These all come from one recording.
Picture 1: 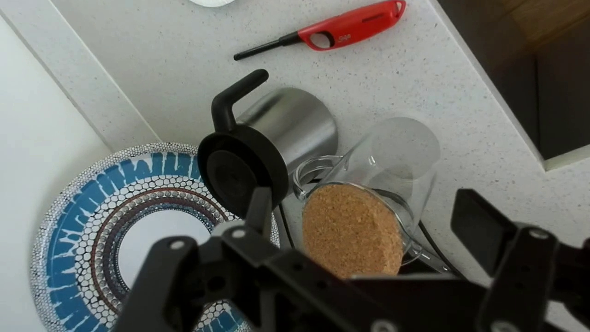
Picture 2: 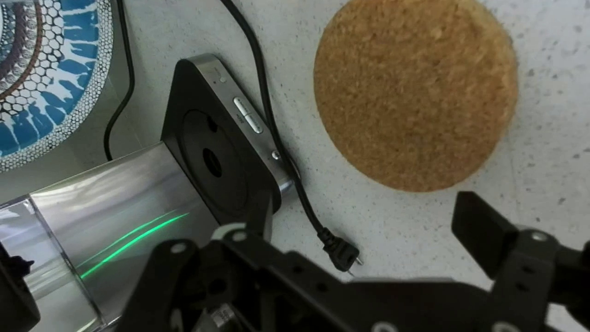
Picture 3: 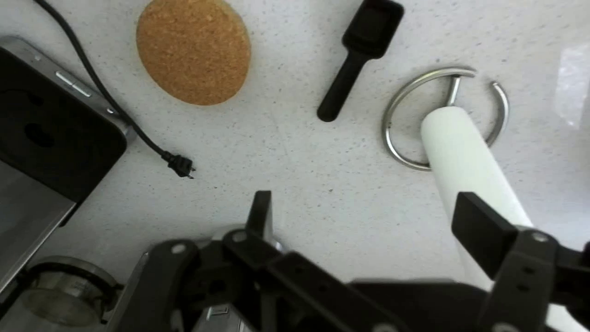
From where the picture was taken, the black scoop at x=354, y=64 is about 34.8 cm away.
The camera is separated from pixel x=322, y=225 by 53.7 cm.
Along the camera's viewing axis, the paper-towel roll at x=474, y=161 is 29.1 cm out.
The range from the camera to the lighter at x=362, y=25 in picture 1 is 42.0 cm.
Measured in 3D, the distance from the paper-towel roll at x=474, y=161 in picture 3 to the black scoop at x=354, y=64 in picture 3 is 14.8 cm.
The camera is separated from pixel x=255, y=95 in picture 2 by 32.2 cm.
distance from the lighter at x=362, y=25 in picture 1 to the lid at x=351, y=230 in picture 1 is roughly 26.1 cm
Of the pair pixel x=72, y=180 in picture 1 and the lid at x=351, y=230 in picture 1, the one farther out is pixel x=72, y=180 in picture 1.
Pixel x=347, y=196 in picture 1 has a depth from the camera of 31.3 cm.
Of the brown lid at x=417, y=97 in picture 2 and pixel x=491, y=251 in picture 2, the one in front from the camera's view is pixel x=491, y=251 in picture 2.
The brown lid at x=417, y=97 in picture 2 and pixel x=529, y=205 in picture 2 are 9.0 cm apart.
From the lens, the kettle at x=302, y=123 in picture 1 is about 49.7 cm away.
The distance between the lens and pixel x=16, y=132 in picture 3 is 42.7 cm.
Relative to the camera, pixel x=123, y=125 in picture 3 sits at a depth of 41.7 cm.
